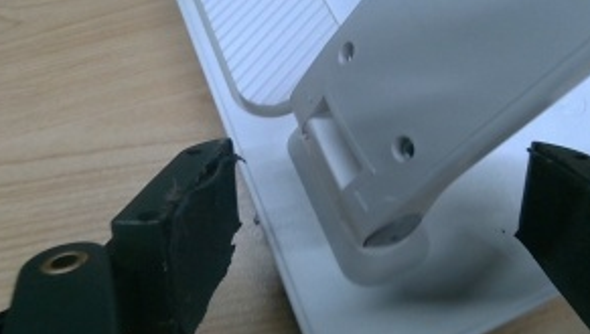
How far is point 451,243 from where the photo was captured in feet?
0.360

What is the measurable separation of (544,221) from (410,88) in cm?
3.8

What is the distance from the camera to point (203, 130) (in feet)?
0.498

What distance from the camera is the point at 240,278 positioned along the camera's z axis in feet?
0.424

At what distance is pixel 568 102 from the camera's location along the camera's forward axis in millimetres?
123

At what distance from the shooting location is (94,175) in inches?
5.89

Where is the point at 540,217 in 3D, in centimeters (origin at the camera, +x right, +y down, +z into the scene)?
(4.8, 1.0, 8.3)

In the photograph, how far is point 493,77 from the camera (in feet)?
0.209

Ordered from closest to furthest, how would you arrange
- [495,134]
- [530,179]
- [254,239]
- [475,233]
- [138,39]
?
[495,134]
[530,179]
[475,233]
[254,239]
[138,39]

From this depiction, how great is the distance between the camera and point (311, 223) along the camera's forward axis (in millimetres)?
116

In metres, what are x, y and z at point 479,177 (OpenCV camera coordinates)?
(0.050, 0.003, 0.116)

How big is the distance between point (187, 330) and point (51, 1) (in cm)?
16.7

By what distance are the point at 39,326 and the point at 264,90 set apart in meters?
0.087

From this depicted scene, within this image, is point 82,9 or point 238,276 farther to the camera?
point 82,9

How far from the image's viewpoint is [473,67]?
0.216 feet

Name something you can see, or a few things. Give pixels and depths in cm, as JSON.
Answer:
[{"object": "white lamp", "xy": [515, 31], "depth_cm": 6.1}]

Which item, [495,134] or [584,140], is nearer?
[495,134]

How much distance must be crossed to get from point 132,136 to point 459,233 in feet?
0.360
